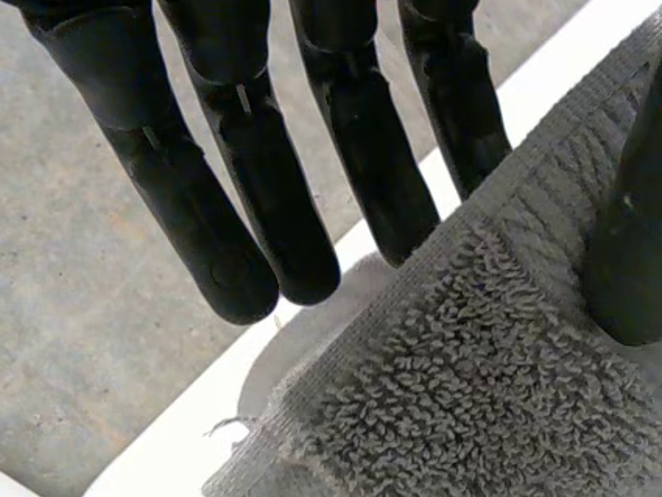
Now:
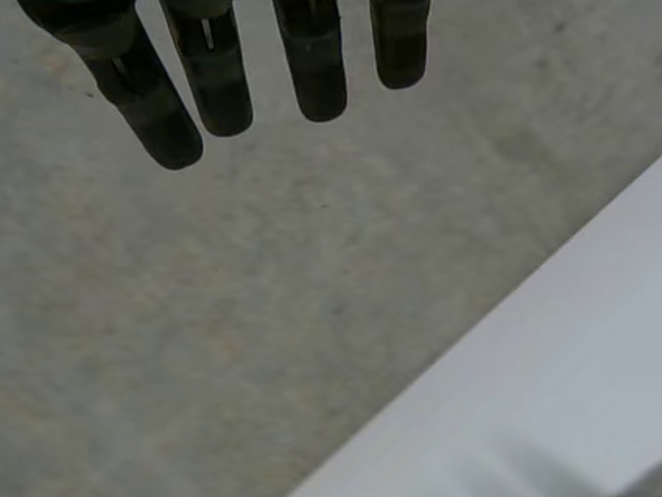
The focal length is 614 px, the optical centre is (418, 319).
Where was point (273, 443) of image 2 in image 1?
[192, 319]
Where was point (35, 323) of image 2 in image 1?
out of view
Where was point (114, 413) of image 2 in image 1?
[37, 296]
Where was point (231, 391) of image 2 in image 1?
[149, 273]
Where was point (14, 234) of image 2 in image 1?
out of view
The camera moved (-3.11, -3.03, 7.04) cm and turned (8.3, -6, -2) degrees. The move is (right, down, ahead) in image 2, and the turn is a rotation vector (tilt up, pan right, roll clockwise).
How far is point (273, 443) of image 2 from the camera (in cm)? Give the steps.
Same point in image 1: (192, 319)
Lens distortion: small
With the camera's turn undone = (192, 319) rotated by (-8.3, 6, 2) degrees = (259, 401)
Disparity in y = 401 - 443 = -42 px
Pixels from centre = 401 - 319 = 82 px
Depth = (focal length × move down - pixels from centre × move ahead) / disparity = (614 × (-3.03) - 82 × 7.04) / (-42) = (-1860.42 - 577.28) / (-42) = -2437.7 / (-42) = 58.0 cm
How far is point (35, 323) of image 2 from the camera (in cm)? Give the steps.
Same point in image 1: out of view, so can't triangulate
Depth ≈ 51.2 cm
